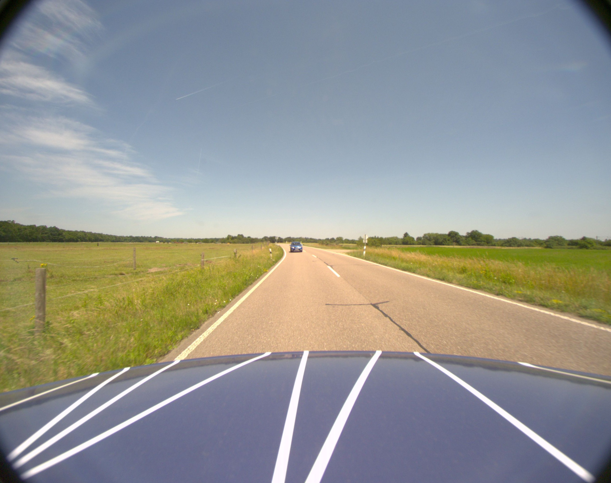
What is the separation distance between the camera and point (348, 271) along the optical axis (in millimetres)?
11438

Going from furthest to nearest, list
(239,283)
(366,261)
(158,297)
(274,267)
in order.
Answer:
1. (366,261)
2. (274,267)
3. (239,283)
4. (158,297)

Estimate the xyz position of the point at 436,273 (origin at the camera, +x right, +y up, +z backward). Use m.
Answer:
(5.76, -1.34, -9.55)

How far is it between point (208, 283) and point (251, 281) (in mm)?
1683

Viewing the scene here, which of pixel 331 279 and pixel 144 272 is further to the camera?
pixel 144 272

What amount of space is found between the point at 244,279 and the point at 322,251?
78.8 ft

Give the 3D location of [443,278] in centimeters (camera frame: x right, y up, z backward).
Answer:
(530, -133, -835)

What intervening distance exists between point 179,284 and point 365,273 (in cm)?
823

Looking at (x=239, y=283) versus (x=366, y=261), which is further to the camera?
(x=366, y=261)

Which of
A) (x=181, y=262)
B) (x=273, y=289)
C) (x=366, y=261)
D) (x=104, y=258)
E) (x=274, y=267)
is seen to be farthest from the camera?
(x=104, y=258)

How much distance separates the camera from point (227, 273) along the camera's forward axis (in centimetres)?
1100

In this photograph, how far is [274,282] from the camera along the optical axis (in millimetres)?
8895

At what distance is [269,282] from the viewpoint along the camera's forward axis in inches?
358

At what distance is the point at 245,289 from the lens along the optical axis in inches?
296

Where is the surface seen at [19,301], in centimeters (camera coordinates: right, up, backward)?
(-1019, -204, -761)

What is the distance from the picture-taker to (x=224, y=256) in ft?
87.6

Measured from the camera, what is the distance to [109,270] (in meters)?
14.7

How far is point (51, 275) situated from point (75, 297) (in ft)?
18.4

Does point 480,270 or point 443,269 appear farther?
point 443,269

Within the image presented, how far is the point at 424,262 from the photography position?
11.9 meters

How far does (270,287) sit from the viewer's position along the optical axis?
7.95m

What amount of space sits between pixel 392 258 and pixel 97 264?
79.7 feet

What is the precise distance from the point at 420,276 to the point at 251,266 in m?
8.80
